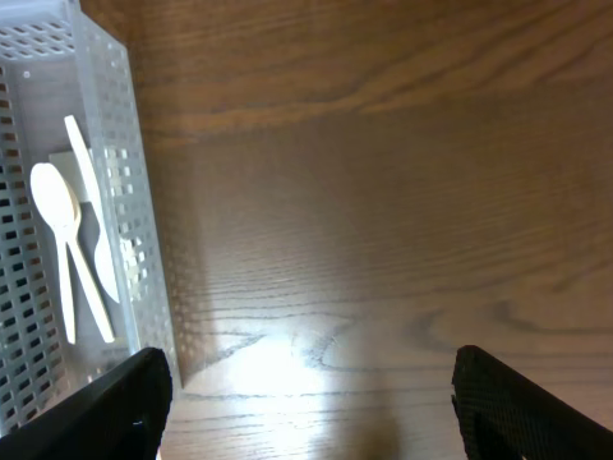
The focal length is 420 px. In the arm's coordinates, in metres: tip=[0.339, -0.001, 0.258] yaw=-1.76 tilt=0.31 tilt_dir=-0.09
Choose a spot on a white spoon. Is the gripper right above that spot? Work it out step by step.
White spoon: at (56, 202)
Spot straight below the gripper: (314, 229)
Gap right in the image ~ -0.218 m
Gap up in the image ~ 0.023 m
Image right, in the arm's axes = (cos(yaw), sin(yaw)) = (cos(-1.76), sin(-1.76)) = (-0.188, -0.982)
Image up, in the arm's axes = (-sin(yaw), cos(yaw)) = (0.982, -0.188)
Move = gap right * image right + gap up * image up = -0.218 * (-0.188, -0.982) + 0.023 * (0.982, -0.188) = (0.064, 0.210) m
Goal = tip + move = (0.339, -0.001) + (0.064, 0.210) = (0.403, 0.209) m
Distance to move = sqrt(0.064**2 + 0.210**2) = 0.220 m
Lined up (within 0.02 m)? 0.220 >= 0.02, so no
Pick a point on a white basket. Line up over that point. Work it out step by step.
White basket: at (14, 64)
Spot straight below the gripper: (314, 229)
Gap right in the image ~ -0.255 m
Gap up in the image ~ 0.139 m
Image right, in the arm's axes = (cos(yaw), sin(yaw)) = (cos(-1.76), sin(-1.76)) = (-0.188, -0.982)
Image up, in the arm's axes = (-sin(yaw), cos(yaw)) = (0.982, -0.188)
Move = gap right * image right + gap up * image up = -0.255 * (-0.188, -0.982) + 0.139 * (0.982, -0.188) = (0.184, 0.224) m
Goal = tip + move = (0.339, -0.001) + (0.184, 0.224) = (0.523, 0.223) m
Distance to move = sqrt(0.184**2 + 0.224**2) = 0.290 m
Already lined up (within 0.02 m)? 0.290 >= 0.02, so no
